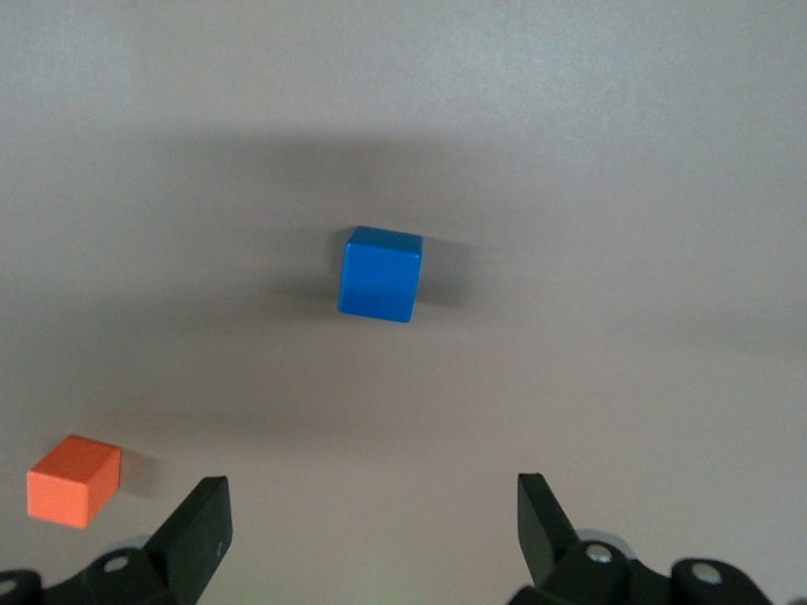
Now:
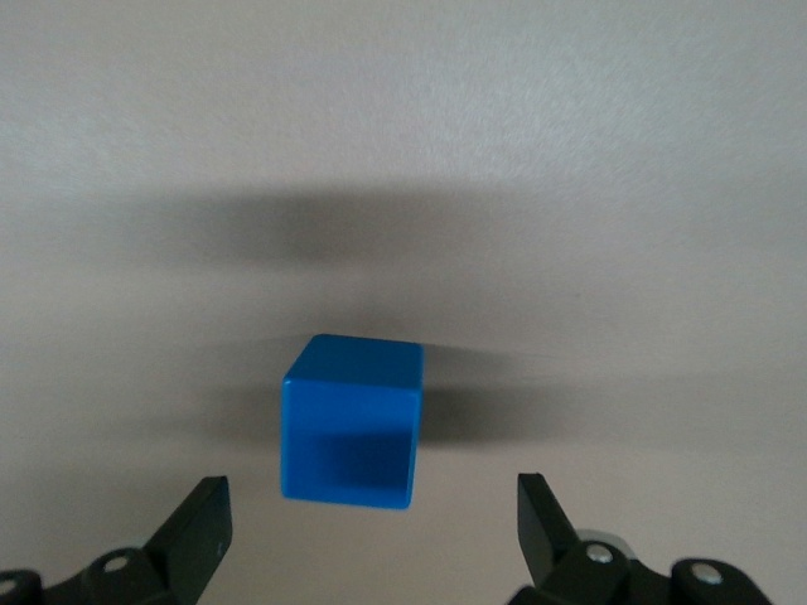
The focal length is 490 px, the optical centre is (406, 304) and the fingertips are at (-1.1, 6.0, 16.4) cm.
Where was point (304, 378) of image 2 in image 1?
[358, 243]
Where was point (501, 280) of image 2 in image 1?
[476, 199]
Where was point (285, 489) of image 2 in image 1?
[341, 306]
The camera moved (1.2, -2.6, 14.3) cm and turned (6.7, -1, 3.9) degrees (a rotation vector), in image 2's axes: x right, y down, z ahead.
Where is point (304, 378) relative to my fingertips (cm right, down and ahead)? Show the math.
In image 1: (358, 243)
Lens distortion: small
Without the rotation = (358, 243) rotated by (-6.7, 1, -3.9) degrees = (365, 304)
Disparity in y = 304 − 378 = -74 px
Pixels from centre = 304 − 304 = 0 px
Depth = (focal length × move down − pixels from centre × move ahead) / disparity = (490 × (-2.6) − 0 × 14.3) / (-74) = (-1274 − 0) / (-74) = -1274 / (-74) = 17.2 cm
Right of the camera = (x − centre x) × depth / focal length = (304 − 406) × 17.2 / 490 = -3.6 cm
Down from the camera = (y − centre y) × depth / focal length = (378 − 304) × 17.2 / 490 = 2.6 cm
From the fingertips = (right, down, depth) − fingertips = (-3.6, 2.6, 17.2) − (-1.1, 6.0, 16.4) = (-2.5, -3.4, 0.8) cm
Is that point where the fingertips would close? no
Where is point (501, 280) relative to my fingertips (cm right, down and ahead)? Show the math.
In image 1: (476, 199)
Lens distortion: small, but the shift is too small to rely on once the turn is undone
Depth ≈ 20.9 cm
Right of the camera = (x − centre x) × depth / focal length = (501 − 406) × 20.9 / 490 = 4.1 cm
Down from the camera = (y − centre y) × depth / focal length = (280 − 304) × 20.9 / 490 = -1.0 cm
From the fingertips = (right, down, depth) − fingertips = (4.1, -1.0, 20.9) − (-1.1, 6.0, 16.4) = (5.2, -7.0, 4.5) cm
Is that point where the fingertips would close? no
